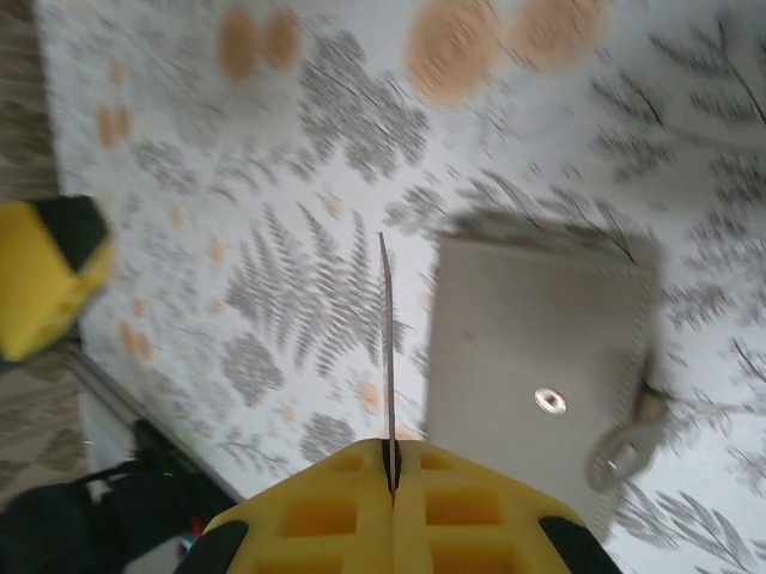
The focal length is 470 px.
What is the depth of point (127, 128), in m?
0.380
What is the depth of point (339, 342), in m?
0.255
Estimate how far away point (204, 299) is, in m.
0.348
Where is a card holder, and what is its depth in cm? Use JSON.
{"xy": [541, 331], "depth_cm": 16.6}
